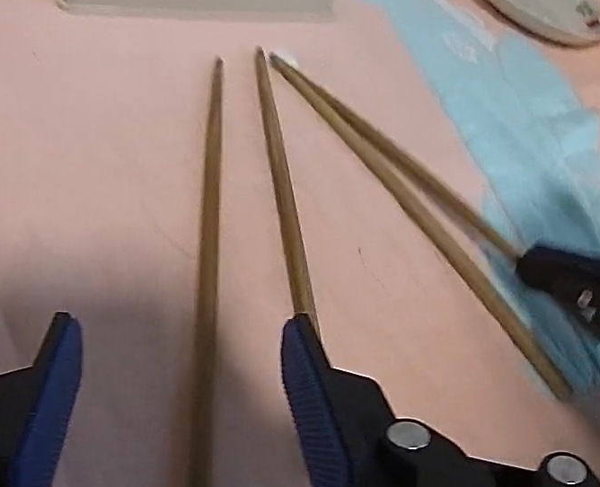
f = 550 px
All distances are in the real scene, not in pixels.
- Between point x=180, y=106 and point x=394, y=329, what's the distance? Round it. Spell it out.
- fifteen centimetres
- Between point x=264, y=445 and point x=57, y=47, what's the distance? Round it. Spell it out.
- twenty-three centimetres
- Between point x=282, y=457 and point x=112, y=154, what's the distance? Round it. Spell it out.
- fifteen centimetres
- What is the distance between the camera and point x=395, y=30? Round it. Spell it out.
- forty centimetres
- Point x=112, y=154 or point x=57, y=47: which one is farther away from the camera?
- point x=57, y=47
- camera-to-point x=180, y=106 minus camera-to-point x=282, y=457? Round it. Spell it out.
- nine centimetres
